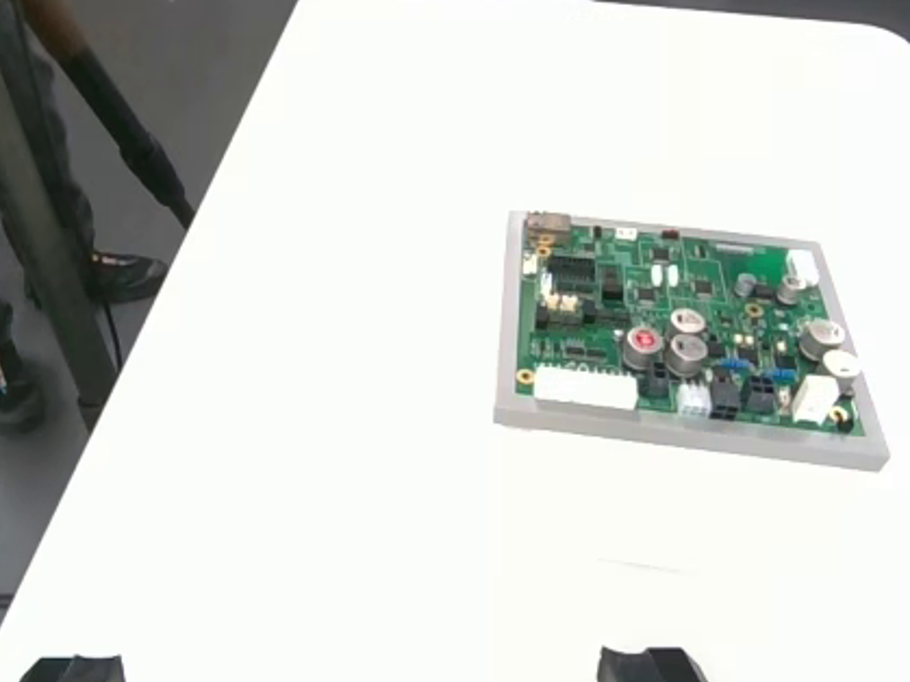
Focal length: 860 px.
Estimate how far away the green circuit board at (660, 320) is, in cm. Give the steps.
Physical size ≈ 16.3 cm
Endpoints: (519, 302), (805, 339)
Size in pixels = √((805 - 519)² + (339 - 302)²) = 288 px
Distance from the camera = focal length × physical size / size in pixels = 860 × 16.3 / 288 = 48.7 cm
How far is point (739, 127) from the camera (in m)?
0.893
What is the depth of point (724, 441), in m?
0.433
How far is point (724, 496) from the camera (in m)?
0.584
